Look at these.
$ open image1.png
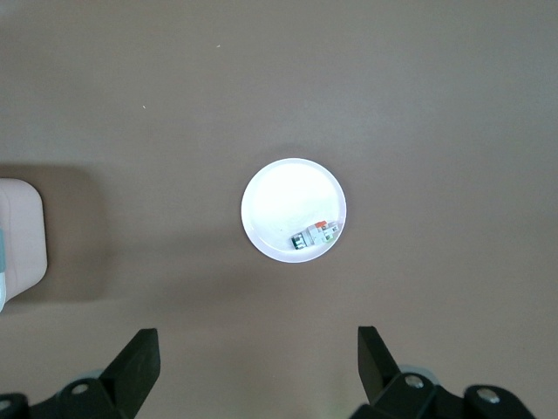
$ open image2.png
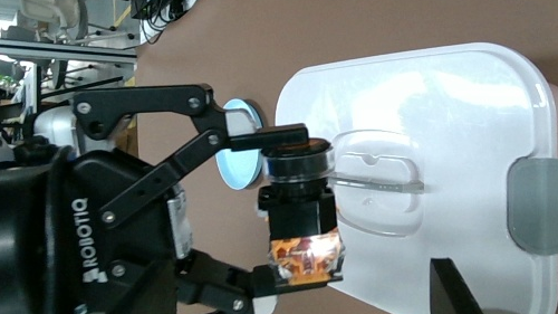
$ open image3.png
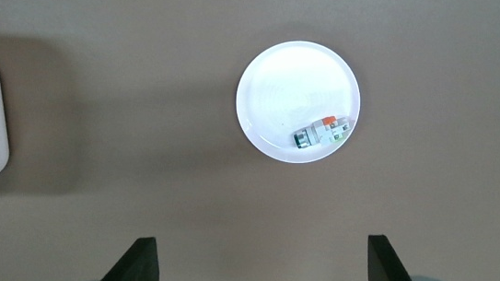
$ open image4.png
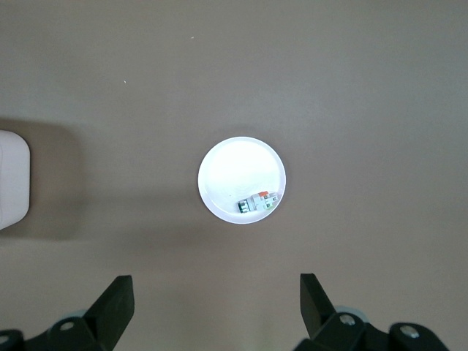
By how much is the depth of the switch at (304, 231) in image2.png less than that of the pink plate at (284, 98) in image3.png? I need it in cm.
31.2
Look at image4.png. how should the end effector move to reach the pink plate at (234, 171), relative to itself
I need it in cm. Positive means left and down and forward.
[-1.2, -2.0, 44.3]
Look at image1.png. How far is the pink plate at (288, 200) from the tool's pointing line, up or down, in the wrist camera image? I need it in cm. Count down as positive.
-2.6
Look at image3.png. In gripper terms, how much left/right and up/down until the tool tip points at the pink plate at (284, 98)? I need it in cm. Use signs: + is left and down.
[-1.2, -3.8]
